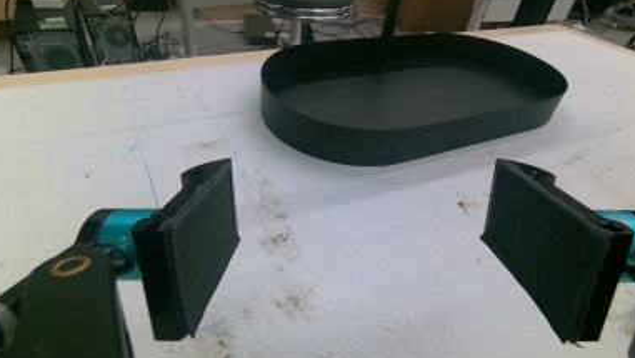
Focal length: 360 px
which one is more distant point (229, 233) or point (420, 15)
point (420, 15)
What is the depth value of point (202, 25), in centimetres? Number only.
221
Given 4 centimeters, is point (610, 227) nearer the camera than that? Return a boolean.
False
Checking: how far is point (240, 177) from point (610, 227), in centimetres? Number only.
20
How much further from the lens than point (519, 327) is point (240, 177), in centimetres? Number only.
7
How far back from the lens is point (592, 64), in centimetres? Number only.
47
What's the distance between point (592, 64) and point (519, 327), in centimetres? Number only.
46
